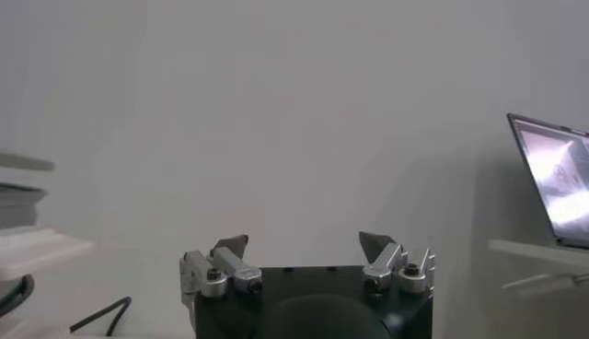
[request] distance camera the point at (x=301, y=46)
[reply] 21.9 inches
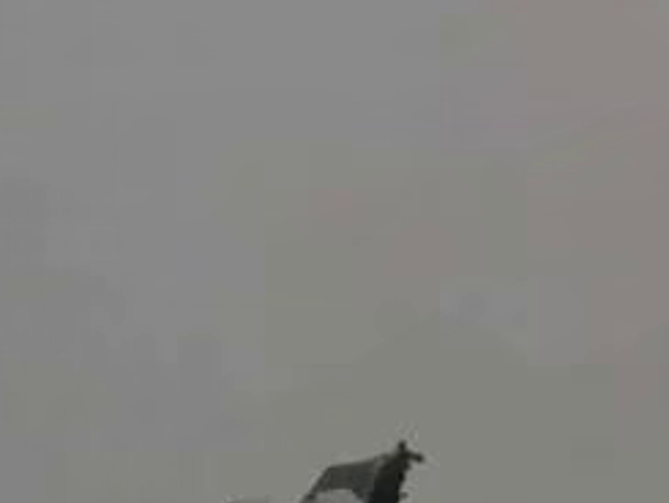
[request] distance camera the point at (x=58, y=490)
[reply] 25.1 inches
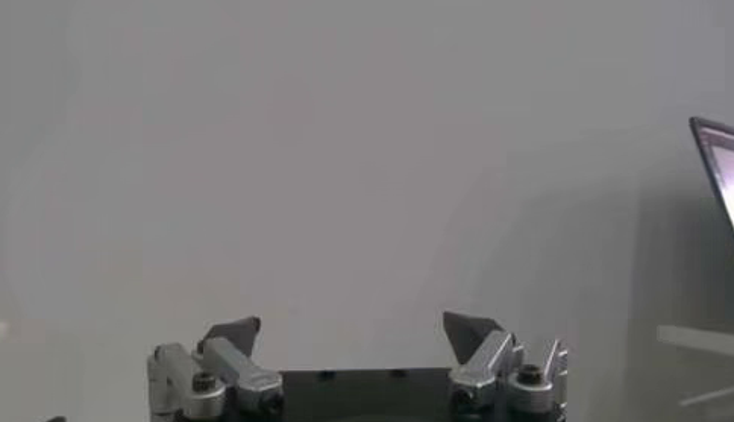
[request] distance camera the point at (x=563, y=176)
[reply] 25.0 inches
